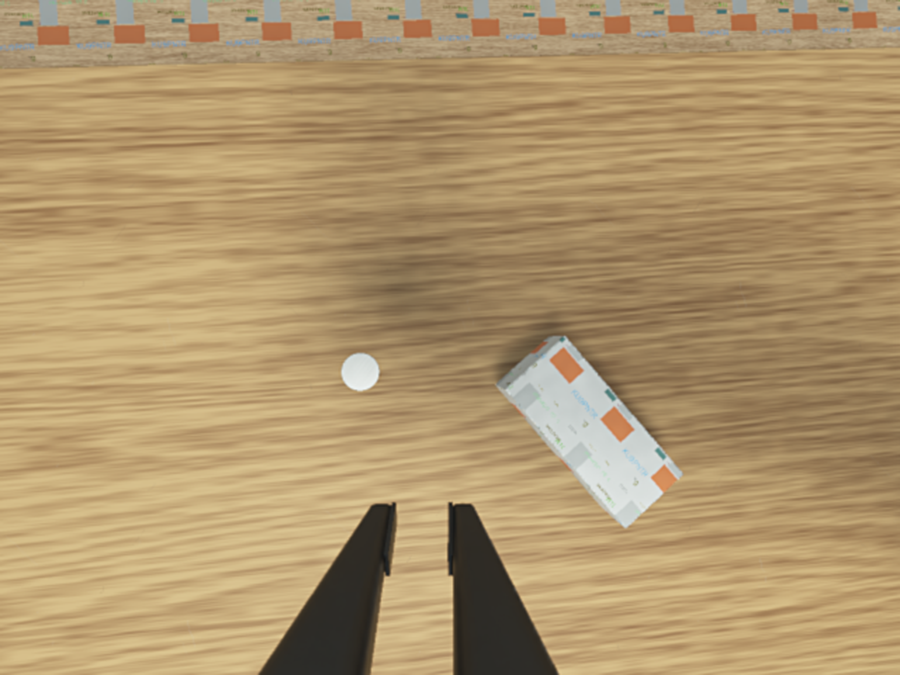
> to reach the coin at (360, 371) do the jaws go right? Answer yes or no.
No.
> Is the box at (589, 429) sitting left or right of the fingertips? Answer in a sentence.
To grasp the box at (589, 429), the jaws have to slide right.
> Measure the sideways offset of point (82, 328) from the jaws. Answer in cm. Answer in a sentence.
Laterally, point (82, 328) lies away from the gripper tips by 24.0cm left.
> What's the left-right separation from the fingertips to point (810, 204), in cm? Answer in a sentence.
The arm's lateral step to align the jaws with point (810, 204) is 28.1cm right.
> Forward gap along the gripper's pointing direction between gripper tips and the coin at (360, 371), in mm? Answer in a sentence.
The forward offset of the coin at (360, 371) from the gripper's fingertips along the gripper's pointing direction is 193mm.
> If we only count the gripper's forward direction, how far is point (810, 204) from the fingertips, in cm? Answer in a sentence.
The fingertips would draw level with point (810, 204) after a forward move of 27.4cm.
